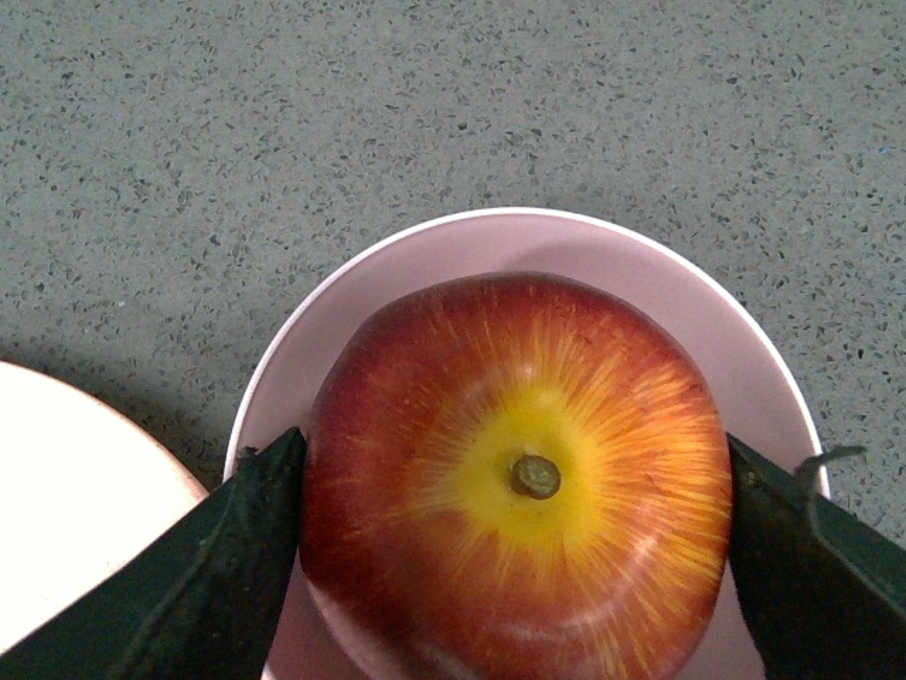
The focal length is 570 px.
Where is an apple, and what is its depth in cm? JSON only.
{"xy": [517, 509], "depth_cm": 7.9}
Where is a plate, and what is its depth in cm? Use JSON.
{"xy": [92, 489], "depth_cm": 13.6}
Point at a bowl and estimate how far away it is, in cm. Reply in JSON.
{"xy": [759, 400], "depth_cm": 11.5}
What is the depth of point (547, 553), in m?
0.077
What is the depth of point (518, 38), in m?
0.194
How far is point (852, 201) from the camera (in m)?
0.178
